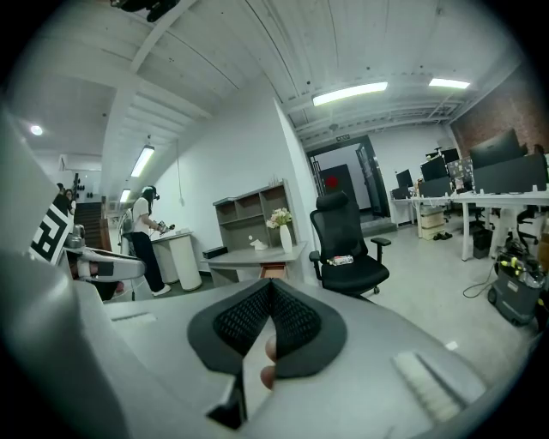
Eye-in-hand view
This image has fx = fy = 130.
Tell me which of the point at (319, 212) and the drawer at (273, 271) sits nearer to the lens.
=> I'd say the drawer at (273, 271).
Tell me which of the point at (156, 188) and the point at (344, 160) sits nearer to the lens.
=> I'd say the point at (156, 188).
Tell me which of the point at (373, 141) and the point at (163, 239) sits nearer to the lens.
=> I'd say the point at (163, 239).
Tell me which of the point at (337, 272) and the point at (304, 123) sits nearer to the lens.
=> I'd say the point at (337, 272).
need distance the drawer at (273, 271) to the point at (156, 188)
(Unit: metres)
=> Best guess: 3.24 m.
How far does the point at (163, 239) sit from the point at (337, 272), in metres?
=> The distance is about 2.06 m.
